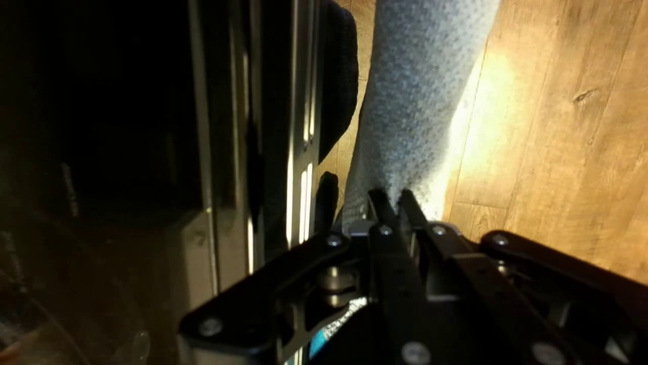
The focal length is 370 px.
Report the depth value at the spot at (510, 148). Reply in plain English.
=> Close to 0.990m.
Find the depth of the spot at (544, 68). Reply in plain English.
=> The depth is 0.906m.
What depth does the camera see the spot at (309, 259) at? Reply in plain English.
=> The camera is 0.111m from the spot at (309, 259).
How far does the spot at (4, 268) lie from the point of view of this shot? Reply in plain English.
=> About 0.174m.
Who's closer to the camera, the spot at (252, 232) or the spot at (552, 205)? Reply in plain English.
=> The spot at (252, 232) is the nearer one.
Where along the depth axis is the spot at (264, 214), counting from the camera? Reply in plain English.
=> Roughly 0.151m.
